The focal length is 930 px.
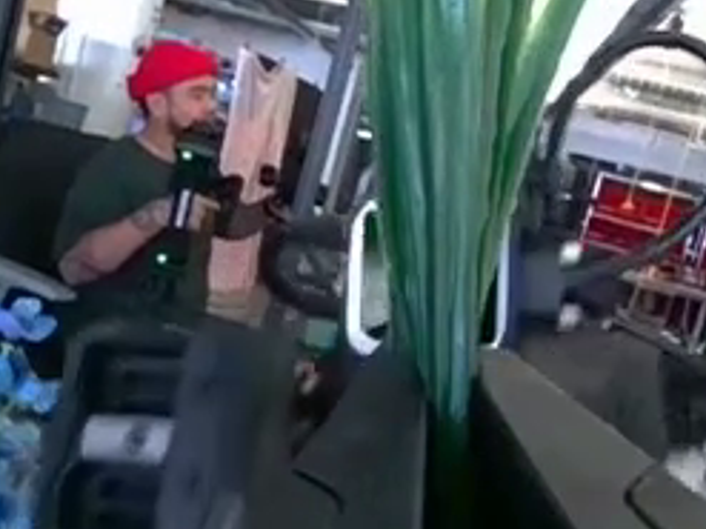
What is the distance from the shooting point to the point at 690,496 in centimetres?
7.0

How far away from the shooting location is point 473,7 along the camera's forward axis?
97mm

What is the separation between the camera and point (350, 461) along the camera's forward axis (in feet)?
0.25

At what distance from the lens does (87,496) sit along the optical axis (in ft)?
0.71

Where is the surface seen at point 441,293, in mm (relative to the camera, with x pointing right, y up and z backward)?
(9, -3, -99)

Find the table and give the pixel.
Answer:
(681, 290)

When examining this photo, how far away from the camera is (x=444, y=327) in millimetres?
99

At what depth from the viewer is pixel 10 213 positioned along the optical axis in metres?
2.30

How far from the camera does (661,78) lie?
4680 mm

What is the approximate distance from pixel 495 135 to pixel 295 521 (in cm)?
5.0

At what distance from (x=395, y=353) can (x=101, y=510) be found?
140 mm

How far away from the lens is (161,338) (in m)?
0.23

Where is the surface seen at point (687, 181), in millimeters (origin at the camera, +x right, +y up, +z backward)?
(1673, 418, -4645)
